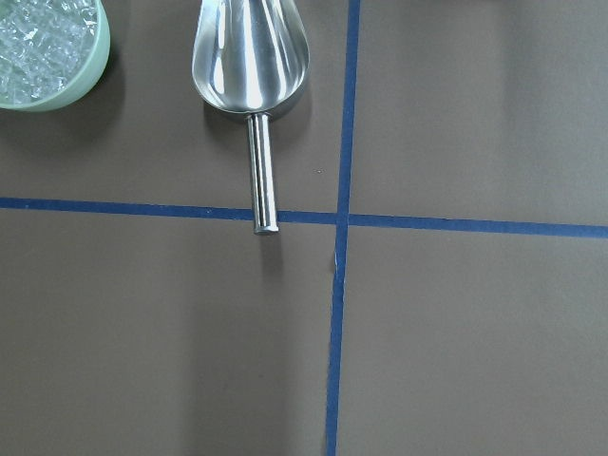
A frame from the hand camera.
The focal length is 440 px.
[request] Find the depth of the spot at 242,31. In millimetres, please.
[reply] approximately 373 mm
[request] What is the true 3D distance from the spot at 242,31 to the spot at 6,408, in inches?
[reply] approximately 15.4 in
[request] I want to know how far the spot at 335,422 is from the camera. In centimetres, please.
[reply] approximately 36.8 cm
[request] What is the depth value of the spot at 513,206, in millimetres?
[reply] approximately 372 mm
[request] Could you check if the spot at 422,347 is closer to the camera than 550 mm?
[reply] yes
